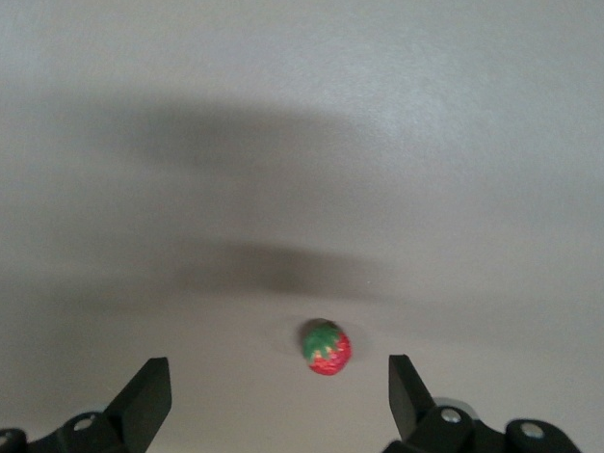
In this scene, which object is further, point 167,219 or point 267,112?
point 167,219

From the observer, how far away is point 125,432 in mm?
113

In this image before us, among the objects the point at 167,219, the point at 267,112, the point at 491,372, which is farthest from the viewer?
the point at 491,372

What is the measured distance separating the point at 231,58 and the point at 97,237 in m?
0.142

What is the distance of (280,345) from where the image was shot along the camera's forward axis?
0.262m

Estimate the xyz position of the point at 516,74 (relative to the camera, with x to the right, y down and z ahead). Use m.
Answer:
(0.120, -0.085, 0.206)

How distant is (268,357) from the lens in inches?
10.42

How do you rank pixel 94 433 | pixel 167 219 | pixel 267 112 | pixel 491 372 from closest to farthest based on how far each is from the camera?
1. pixel 94 433
2. pixel 267 112
3. pixel 167 219
4. pixel 491 372

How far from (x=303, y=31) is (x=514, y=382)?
0.896ft

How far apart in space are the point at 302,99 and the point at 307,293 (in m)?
0.123

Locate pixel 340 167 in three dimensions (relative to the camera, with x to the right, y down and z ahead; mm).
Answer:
(23, -36, 225)

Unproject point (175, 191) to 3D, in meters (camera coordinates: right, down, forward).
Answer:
(-0.079, -0.022, 0.233)

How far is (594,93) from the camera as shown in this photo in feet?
0.678

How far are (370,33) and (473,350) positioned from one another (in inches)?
8.51

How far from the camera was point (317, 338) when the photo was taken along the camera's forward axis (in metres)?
0.239

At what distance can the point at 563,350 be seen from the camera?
25.4cm

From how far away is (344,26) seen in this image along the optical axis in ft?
0.665

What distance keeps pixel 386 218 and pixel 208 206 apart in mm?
112

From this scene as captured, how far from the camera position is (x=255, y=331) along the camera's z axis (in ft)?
0.850

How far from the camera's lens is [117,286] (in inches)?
9.95

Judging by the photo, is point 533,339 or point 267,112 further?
point 533,339
